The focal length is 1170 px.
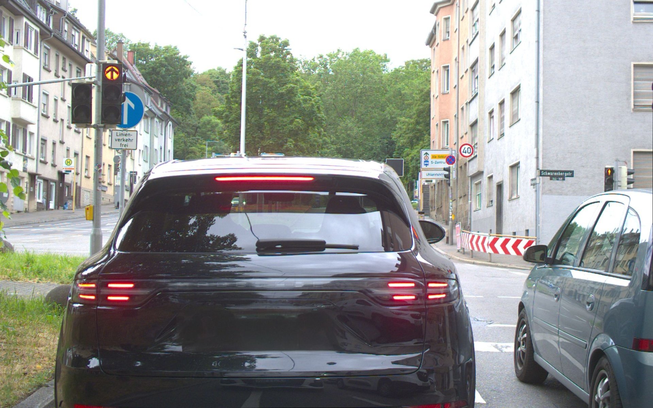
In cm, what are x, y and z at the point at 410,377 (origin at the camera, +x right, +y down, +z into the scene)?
(36, 74, 490)

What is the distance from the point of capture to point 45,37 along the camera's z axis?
6984cm

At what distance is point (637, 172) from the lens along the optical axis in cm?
3329

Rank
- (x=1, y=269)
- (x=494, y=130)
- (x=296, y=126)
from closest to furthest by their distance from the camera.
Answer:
(x=1, y=269), (x=494, y=130), (x=296, y=126)

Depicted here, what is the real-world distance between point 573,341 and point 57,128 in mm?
70364

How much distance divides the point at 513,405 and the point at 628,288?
1981 mm

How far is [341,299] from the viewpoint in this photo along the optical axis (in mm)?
4856

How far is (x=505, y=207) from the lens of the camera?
4622 centimetres

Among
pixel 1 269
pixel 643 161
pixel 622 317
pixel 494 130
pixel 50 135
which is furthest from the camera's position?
pixel 50 135

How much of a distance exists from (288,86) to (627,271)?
55.2 m

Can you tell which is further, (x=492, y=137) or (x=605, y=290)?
(x=492, y=137)

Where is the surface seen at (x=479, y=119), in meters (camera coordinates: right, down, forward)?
(7.18, -3.68, 53.88)

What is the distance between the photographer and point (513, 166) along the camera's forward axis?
44318 millimetres

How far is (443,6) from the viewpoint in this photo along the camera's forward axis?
66051 millimetres

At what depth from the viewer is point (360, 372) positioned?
16.0ft

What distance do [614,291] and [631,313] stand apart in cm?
48

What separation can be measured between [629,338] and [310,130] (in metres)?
57.2

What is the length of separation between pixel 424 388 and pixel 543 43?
3438cm

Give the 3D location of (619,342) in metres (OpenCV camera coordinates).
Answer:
(1.70, 0.81, 6.70)

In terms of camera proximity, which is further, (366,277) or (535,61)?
(535,61)

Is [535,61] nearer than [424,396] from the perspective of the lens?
No

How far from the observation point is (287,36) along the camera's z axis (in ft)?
208

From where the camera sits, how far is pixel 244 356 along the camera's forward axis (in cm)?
484
